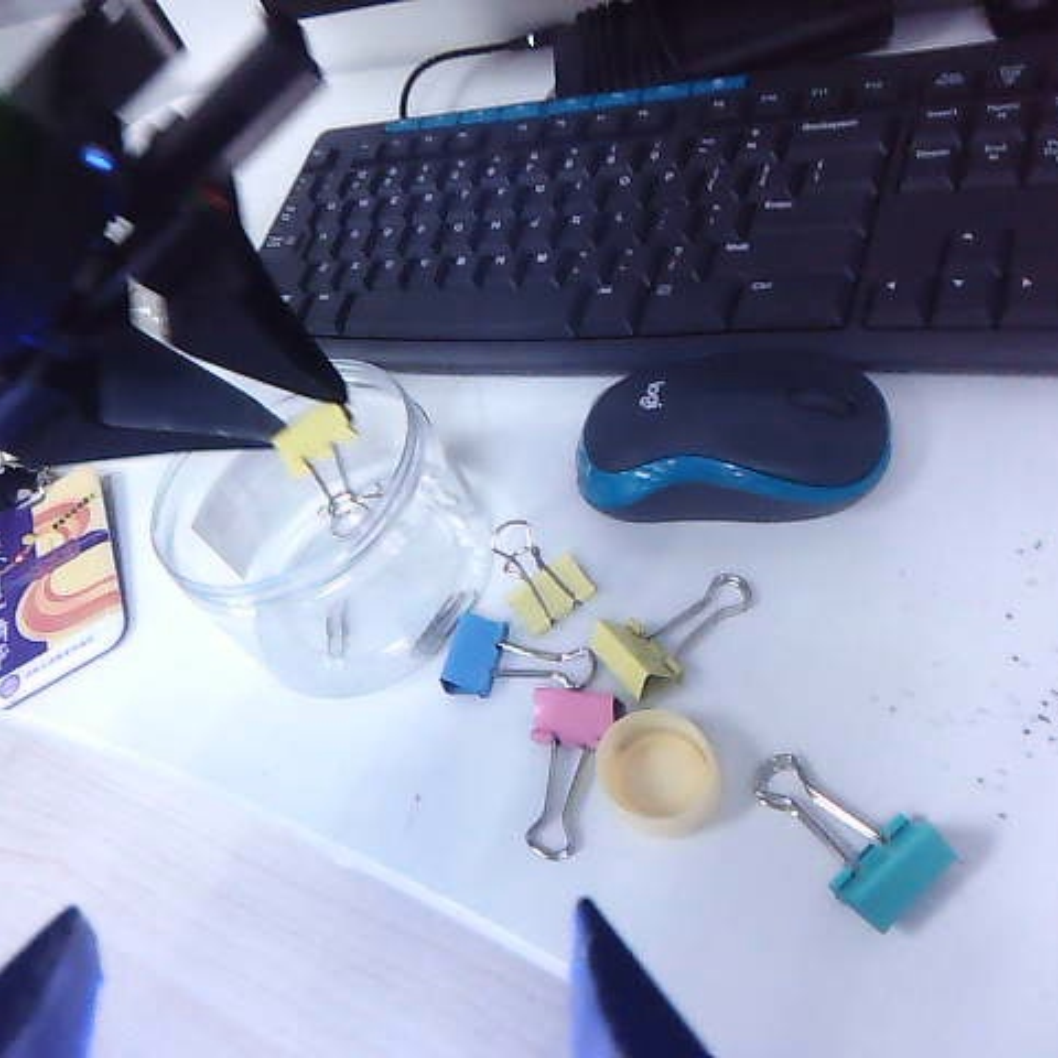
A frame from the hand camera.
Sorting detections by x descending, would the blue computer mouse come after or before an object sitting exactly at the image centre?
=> before
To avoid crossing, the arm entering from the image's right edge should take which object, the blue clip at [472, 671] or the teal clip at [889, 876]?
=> the teal clip
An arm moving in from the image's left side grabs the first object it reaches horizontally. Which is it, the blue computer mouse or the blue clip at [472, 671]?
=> the blue clip
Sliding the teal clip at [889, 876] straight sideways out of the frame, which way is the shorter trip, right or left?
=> right
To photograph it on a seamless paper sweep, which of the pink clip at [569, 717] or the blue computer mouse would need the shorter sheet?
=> the pink clip
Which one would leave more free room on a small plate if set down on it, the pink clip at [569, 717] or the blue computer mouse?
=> the pink clip
